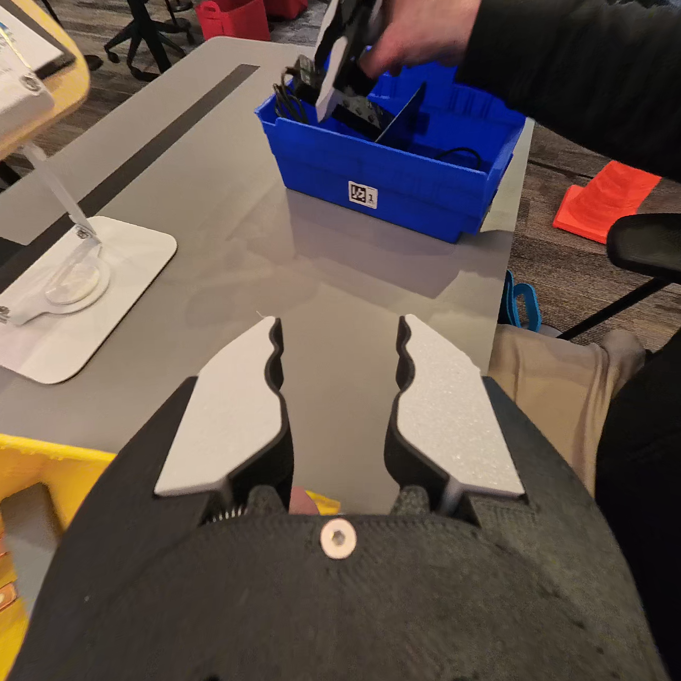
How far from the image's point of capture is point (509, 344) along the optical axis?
0.347 meters

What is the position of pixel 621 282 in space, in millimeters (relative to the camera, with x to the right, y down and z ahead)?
(1159, -240, 1176)

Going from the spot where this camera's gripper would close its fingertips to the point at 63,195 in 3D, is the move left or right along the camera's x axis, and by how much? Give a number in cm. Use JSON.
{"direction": "left", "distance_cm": 31.0}

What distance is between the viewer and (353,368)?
300mm

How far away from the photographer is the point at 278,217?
40.7cm

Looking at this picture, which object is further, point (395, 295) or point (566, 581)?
point (395, 295)

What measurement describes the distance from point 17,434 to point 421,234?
1.631 ft

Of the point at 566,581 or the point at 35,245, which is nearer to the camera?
the point at 566,581

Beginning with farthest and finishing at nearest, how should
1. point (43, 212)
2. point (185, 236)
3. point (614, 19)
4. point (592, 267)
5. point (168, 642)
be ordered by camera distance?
point (592, 267), point (43, 212), point (185, 236), point (614, 19), point (168, 642)

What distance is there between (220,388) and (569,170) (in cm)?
208.6

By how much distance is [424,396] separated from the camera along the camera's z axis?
0.083 meters

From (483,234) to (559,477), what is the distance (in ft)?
1.262

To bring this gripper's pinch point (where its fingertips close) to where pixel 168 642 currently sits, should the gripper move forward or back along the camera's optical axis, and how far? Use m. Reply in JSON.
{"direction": "back", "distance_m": 0.104}

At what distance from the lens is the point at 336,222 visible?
1.303 feet

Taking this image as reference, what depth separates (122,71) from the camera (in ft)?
7.116

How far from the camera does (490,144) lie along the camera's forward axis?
0.422 m

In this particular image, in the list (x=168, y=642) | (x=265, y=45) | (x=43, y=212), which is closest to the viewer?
(x=168, y=642)

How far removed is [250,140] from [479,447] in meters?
0.596

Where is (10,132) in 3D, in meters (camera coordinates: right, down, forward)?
(-0.267, -0.168, 0.232)

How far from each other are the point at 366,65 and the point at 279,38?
9.992ft

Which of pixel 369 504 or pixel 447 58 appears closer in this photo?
pixel 369 504

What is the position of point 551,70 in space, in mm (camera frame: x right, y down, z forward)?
(196, -251, 266)

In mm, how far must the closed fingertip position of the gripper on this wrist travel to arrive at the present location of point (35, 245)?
510

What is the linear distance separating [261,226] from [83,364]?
266mm

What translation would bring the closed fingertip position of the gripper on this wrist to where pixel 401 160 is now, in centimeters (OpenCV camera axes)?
(6.4, -18.0, 15.9)

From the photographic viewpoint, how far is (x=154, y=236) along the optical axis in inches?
15.50

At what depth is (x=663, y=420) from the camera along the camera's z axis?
21.5cm
